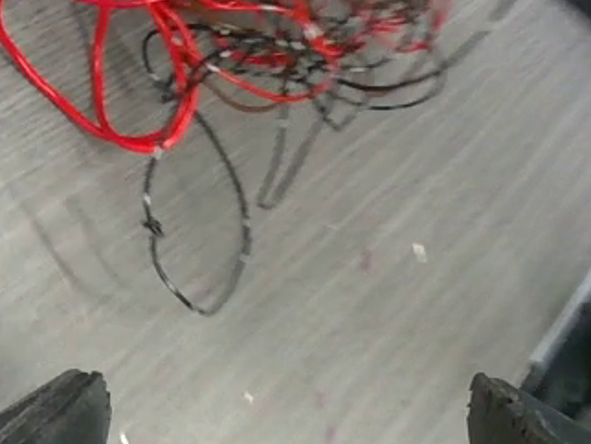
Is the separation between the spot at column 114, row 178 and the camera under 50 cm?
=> Yes
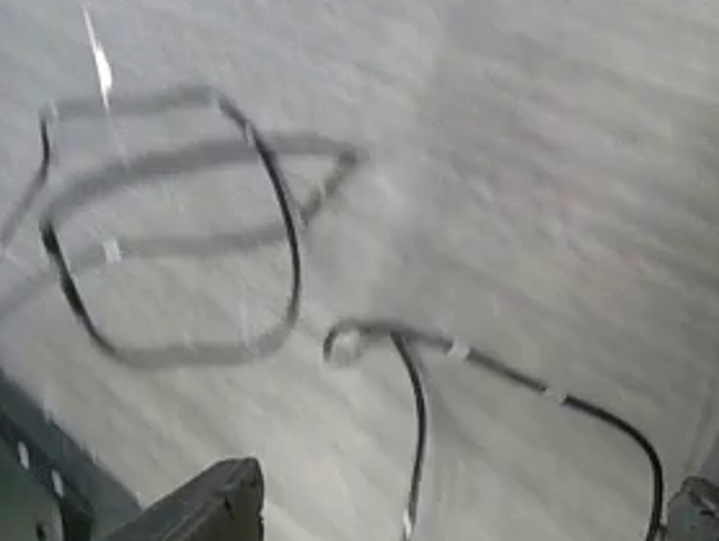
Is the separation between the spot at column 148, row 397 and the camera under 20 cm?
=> No
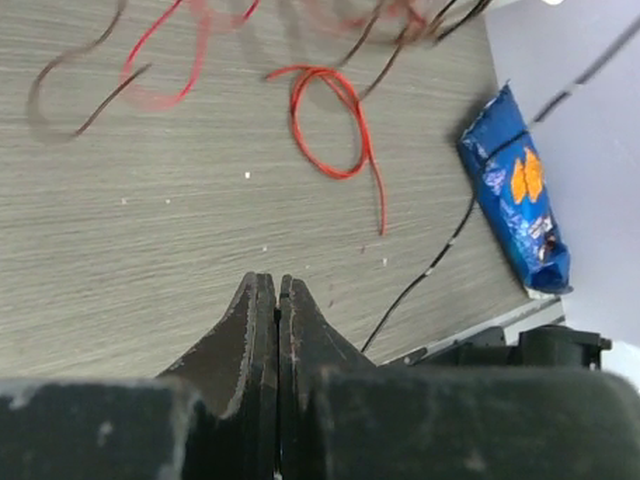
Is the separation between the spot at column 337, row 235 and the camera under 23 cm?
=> No
